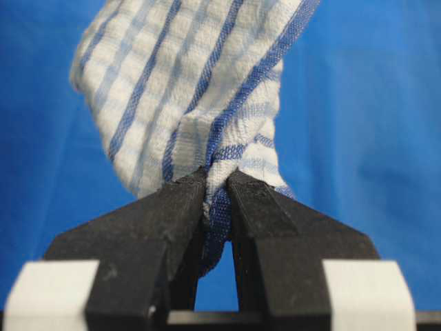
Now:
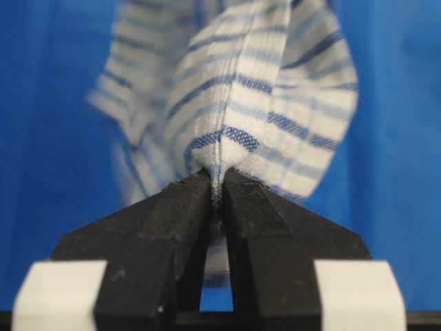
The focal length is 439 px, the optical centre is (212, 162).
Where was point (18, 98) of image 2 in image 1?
[34, 207]
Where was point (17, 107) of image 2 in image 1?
[32, 215]
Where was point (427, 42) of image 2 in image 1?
[383, 171]
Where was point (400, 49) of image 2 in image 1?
[361, 177]
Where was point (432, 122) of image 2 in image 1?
[389, 240]
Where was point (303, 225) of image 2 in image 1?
on the gripper
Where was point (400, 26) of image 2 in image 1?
[360, 158]
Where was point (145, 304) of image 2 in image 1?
on the gripper
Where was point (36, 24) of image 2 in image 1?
[55, 144]
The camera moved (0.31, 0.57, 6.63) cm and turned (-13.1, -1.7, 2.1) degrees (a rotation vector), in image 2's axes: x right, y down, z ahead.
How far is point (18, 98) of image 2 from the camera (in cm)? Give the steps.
Same point in image 1: (34, 207)
Lens distortion: small
With the camera's turn undone = (34, 207) rotated by (13.1, 1.7, -2.1) degrees = (49, 112)
Disparity in x = 49 - 18 = 31 px
Pixels from centre = 49 - 212 = -163 px
Depth = (focal length · move right - pixels from centre · move ahead) / disparity = (439 · 0.31 - (-163) · 6.63) / 31 = (136.09 - (-1080.69)) / 31 = 1216.78 / 31 = 39.3 cm
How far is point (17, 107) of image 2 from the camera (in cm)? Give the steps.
Same point in image 1: (32, 215)
Lens distortion: small
With the camera's turn undone = (32, 215) rotated by (13.1, 1.7, -2.1) degrees = (48, 120)
Disparity in x = 48 - 17 = 31 px
Pixels from centre = 48 - 212 = -164 px
Depth = (focal length · move right - pixels from centre · move ahead) / disparity = (439 · 0.31 - (-164) · 6.63) / 31 = (136.09 - (-1087.32)) / 31 = 1223.41 / 31 = 39.5 cm
